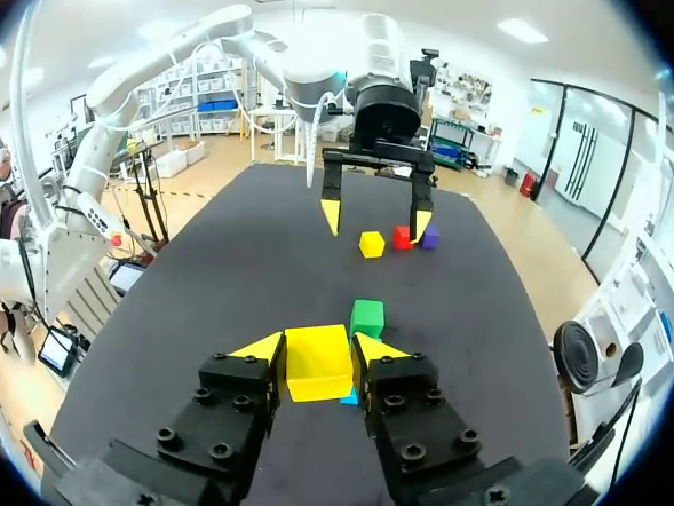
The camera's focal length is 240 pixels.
I want to know how far the spot at pixel [391, 214] is from the camera.
=> Around 0.51 m.
Compute the depth of the spot at pixel [183, 113] in camera coordinates.
=> Somewhere near 2.54 m.
Is the spot at pixel [142, 373] more in the foreground than the spot at pixel [147, 116]? Return a boolean.
=> True
nearer the camera? the spot at pixel [231, 274] or the spot at pixel [477, 181]
=> Pretty sure it's the spot at pixel [231, 274].
How far off is the spot at pixel [290, 147] from whoever took this picture?
=> Approximately 3.20 m.
Between the spot at pixel [290, 147] and the spot at pixel [477, 181], what's the distance?
=> I'd say 2.98 m.
